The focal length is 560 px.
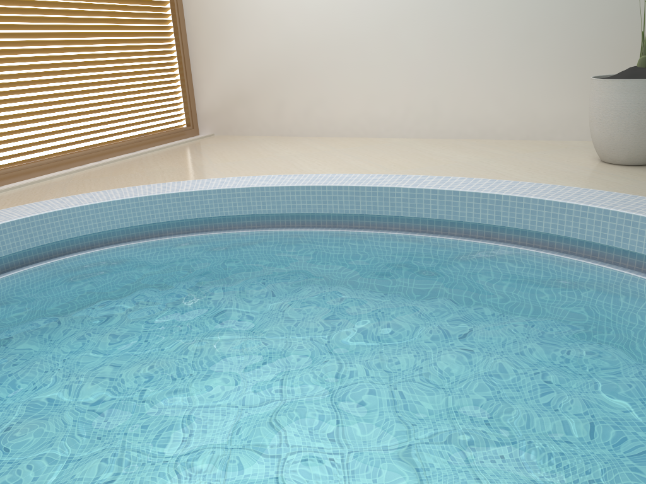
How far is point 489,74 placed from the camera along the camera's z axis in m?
5.49

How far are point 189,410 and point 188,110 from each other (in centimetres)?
555

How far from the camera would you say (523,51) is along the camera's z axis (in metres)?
5.29

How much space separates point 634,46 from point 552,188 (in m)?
2.40

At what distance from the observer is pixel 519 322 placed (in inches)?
100

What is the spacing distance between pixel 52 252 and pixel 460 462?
3087 mm

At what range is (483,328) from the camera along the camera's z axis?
8.29 ft

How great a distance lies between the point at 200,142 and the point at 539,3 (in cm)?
387

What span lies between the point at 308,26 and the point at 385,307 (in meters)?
4.31

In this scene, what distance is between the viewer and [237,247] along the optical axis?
3.74 metres

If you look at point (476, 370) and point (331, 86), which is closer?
point (476, 370)

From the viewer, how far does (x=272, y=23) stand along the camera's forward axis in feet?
20.6

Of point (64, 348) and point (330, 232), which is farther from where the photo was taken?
point (330, 232)

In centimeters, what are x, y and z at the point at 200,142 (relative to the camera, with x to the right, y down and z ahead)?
(-144, -118, 662)

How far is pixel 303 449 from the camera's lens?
1.83 m

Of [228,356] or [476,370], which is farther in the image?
[228,356]

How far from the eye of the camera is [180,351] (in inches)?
97.3

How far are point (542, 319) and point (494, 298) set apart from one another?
29 cm

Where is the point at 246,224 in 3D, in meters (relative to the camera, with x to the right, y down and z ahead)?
(-0.56, -0.13, 4.14)

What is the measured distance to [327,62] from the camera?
615cm

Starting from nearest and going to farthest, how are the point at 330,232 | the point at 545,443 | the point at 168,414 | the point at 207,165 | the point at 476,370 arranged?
the point at 545,443
the point at 168,414
the point at 476,370
the point at 330,232
the point at 207,165

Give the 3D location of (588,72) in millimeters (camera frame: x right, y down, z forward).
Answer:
(2431, -1552, 5127)

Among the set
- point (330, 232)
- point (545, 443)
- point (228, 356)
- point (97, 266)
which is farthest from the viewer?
point (330, 232)
